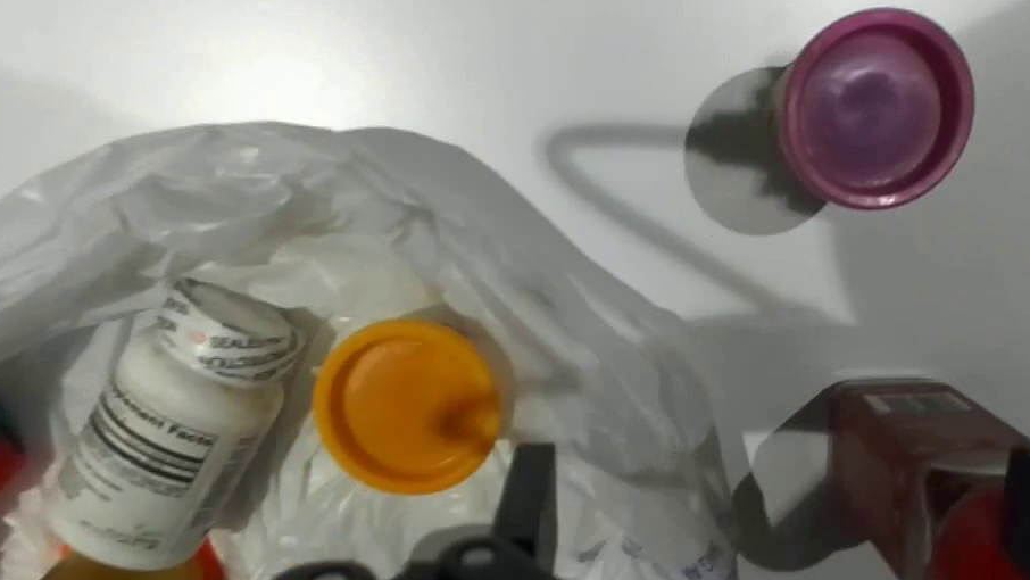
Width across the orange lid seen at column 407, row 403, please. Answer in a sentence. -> To grasp the orange lid seen at column 407, row 403, the gripper must open about 50 mm.
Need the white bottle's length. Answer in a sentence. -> Measured along its longest side, the white bottle is about 88 mm.
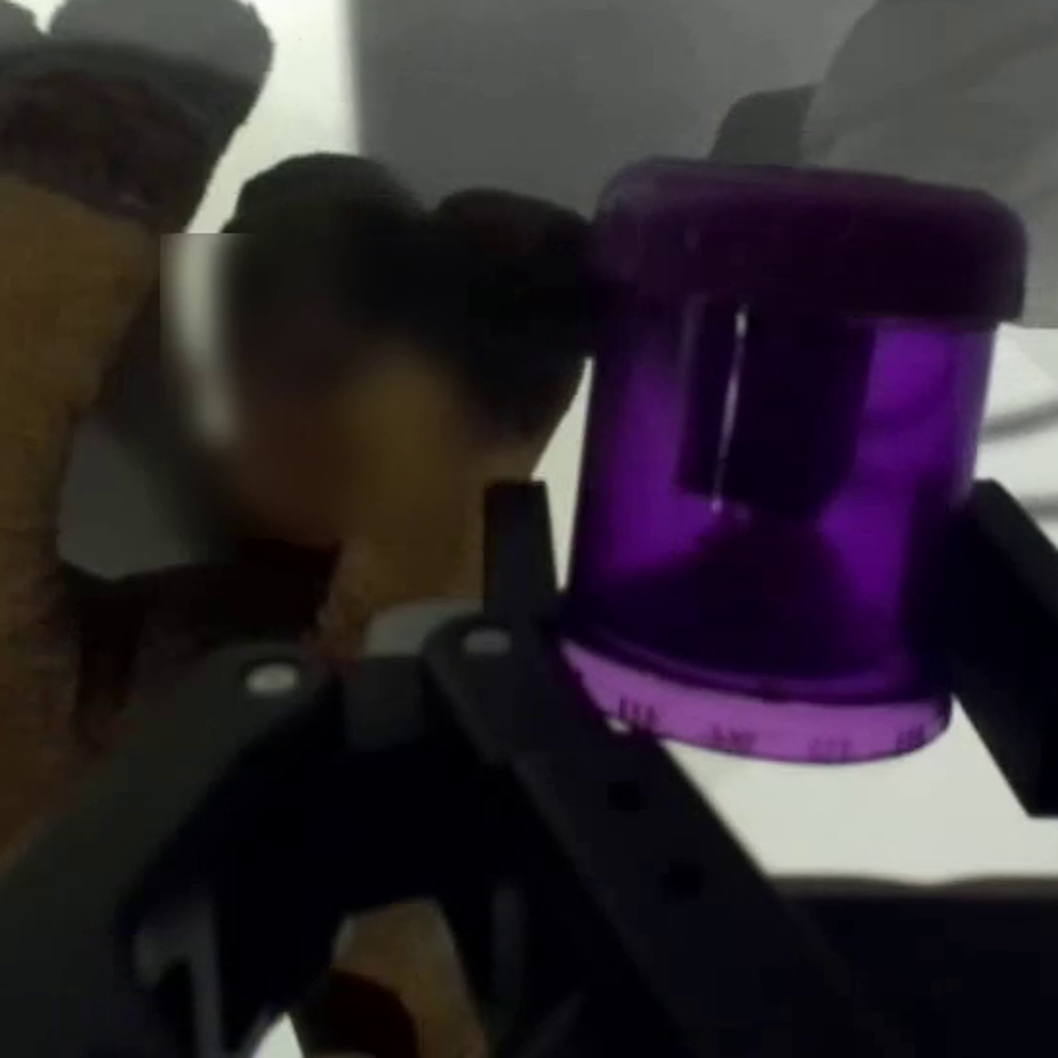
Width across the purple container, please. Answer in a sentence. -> To grasp the purple container, the gripper must open about 40 mm.
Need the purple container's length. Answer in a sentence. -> Measured along its longest side, the purple container is about 58 mm.
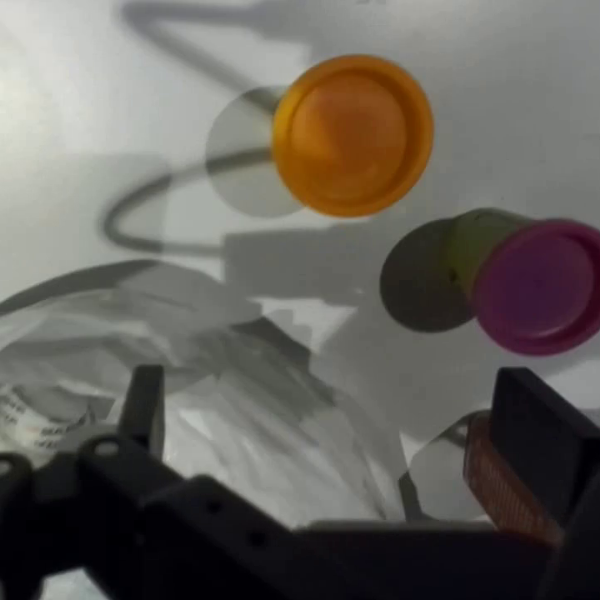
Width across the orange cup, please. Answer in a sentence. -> To grasp the orange cup, the gripper must open about 50 mm.
